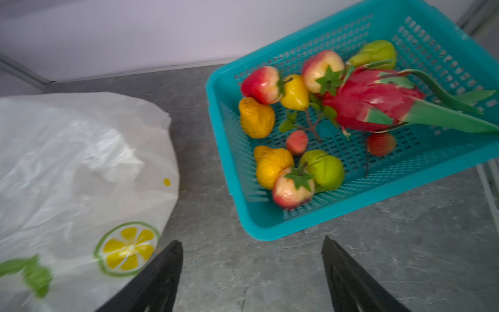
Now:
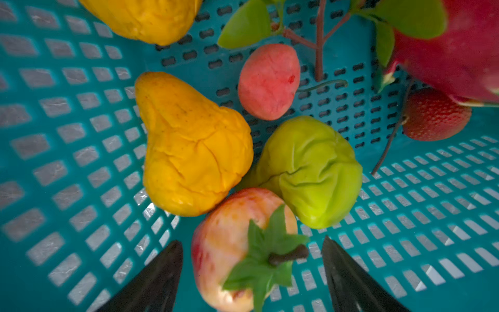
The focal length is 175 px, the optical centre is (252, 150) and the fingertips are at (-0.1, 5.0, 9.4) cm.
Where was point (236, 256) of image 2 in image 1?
[287, 173]
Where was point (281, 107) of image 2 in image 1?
[301, 145]
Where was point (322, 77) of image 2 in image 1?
[321, 141]
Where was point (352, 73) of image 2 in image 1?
[335, 137]
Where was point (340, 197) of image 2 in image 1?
[328, 166]
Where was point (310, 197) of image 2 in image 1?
[315, 167]
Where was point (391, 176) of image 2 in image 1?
[375, 176]
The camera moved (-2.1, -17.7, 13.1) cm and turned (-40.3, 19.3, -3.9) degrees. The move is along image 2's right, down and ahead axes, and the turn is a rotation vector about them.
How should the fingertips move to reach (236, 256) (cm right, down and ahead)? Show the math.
Match in image 1: (287, 173)
Lens distortion: small
Corrected for the turn = (287, 173) rotated by (40.3, -19.3, 3.9) degrees = (229, 37)
Parallax in y = 37 - 256 = -219 px
Pixels from centre = 37 - 150 = -113 px
Depth = (focal length * move down - pixels from centre * move ahead) / parallax = (175 * (-17.7) - (-113) * 13.1) / (-219) = (-3097.5 - (-1480.3)) / (-219) = -1617.2 / (-219) = 7.4 cm
Right of the camera ≈ -0.7 cm
Down from the camera ≈ 4.2 cm
Offset = (right, down, depth) - fingertips = (-0.7, 4.2, 7.4) - (-0.1, 5.0, 9.4) = (-0.6, -0.8, -2.0) cm
Between the fingers? maybe
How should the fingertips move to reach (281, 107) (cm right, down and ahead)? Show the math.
Match in image 1: (301, 145)
Lens distortion: small
Corrected for the turn = (301, 145) rotated by (40.3, -19.3, 3.9) degrees = (249, -2)
Parallax in y = -2 - 107 = -109 px
Pixels from centre = -2 - 150 = -152 px
Depth = (focal length * move down - pixels from centre * move ahead) / parallax = (175 * (-17.7) - (-152) * 13.1) / (-109) = (-3097.5 - (-1991.2)) / (-109) = -1106.3 / (-109) = 10.1 cm
Right of the camera ≈ 1.7 cm
Down from the camera ≈ -2.3 cm
Offset = (right, down, depth) - fingertips = (1.7, -2.3, 10.1) - (-0.1, 5.0, 9.4) = (1.8, -7.3, 0.7) cm
Between the fingers? no
